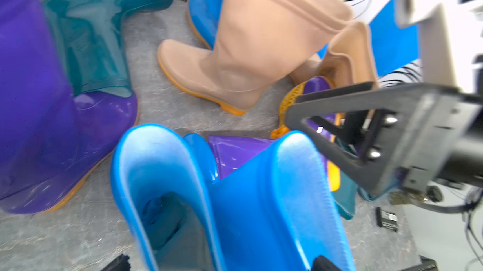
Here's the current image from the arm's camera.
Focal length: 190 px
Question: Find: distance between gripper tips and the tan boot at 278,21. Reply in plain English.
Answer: The gap between the jaw tips and the tan boot at 278,21 is about 27.6 centimeters.

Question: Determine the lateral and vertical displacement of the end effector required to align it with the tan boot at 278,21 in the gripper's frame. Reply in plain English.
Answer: The alignment correction needed for the tan boot at 278,21 in the gripper's own frame is 7.6 centimeters to the right and 12.4 centimeters up.

